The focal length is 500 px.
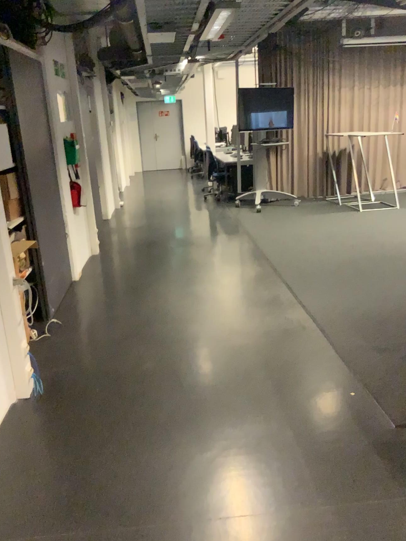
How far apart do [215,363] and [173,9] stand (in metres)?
2.14

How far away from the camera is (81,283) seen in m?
4.79

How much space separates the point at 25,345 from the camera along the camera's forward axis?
2.88m

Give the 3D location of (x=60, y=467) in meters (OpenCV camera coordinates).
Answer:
(-0.65, 0.90, 2.31)

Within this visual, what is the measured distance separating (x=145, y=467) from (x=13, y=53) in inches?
122

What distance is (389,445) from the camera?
2.33m

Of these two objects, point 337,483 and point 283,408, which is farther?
point 283,408

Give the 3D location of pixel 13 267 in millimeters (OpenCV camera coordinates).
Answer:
(-1153, -18, 3041)

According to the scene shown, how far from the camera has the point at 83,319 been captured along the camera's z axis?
397 centimetres

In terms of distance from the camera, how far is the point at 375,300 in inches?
159

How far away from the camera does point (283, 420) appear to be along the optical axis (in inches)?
101

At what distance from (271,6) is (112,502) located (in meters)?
3.03

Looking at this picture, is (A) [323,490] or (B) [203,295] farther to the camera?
(B) [203,295]

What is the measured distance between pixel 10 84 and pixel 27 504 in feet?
9.24

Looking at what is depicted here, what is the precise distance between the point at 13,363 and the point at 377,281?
124 inches

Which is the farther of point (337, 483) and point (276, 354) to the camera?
point (276, 354)

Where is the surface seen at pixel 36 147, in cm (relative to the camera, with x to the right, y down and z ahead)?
(-131, -97, 392)

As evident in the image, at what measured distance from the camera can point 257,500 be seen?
2.05 m

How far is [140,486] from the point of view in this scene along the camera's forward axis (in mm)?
2164

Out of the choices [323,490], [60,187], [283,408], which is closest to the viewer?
[323,490]

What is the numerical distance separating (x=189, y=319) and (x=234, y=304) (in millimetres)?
442

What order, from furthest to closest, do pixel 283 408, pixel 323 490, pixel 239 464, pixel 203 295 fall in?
pixel 203 295 > pixel 283 408 > pixel 239 464 > pixel 323 490

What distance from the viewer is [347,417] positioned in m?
2.55
